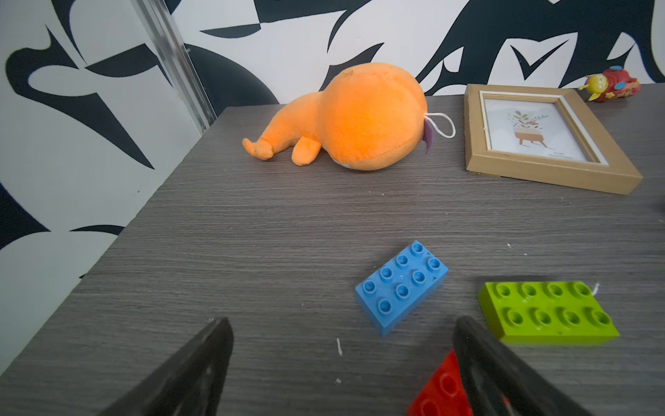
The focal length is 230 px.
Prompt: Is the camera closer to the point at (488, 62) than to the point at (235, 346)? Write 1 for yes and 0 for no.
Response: 0

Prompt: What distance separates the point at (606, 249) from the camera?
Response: 19.0 cm

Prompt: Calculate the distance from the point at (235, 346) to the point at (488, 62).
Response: 52.6 cm

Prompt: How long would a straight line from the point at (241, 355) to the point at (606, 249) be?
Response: 29.4 cm

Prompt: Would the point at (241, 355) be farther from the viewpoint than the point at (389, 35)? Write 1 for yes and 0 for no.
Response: 0

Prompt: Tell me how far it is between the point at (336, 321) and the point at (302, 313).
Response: 2.6 cm

